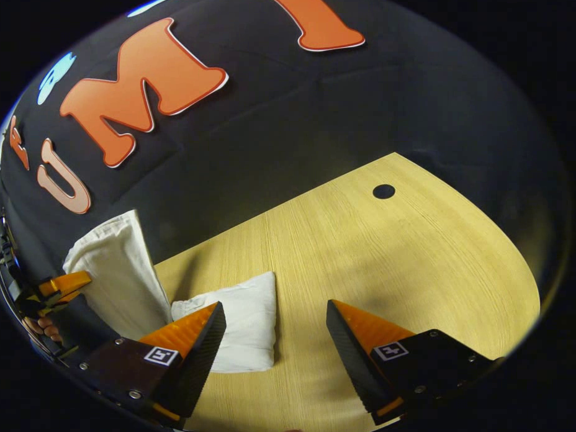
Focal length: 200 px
how far is it the spot at (172, 104) to the spot at (422, 283)
A. 88cm
B. 56cm
B. 56cm
What is the depth value of the spot at (351, 239)?
A. 117cm
B. 22cm
C. 67cm
D. 38cm
D. 38cm
Please give distance of the spot at (228, 100) from the spot at (244, 348).
A. 97cm
B. 50cm
C. 26cm
B. 50cm
Check if the spot at (228, 100) is closer to camera than the spot at (422, 283).
A. No
B. Yes
A. No
Looking at this photo, what's the depth of the spot at (244, 348)?
A. 8cm
B. 25cm
C. 44cm
D. 14cm
B. 25cm
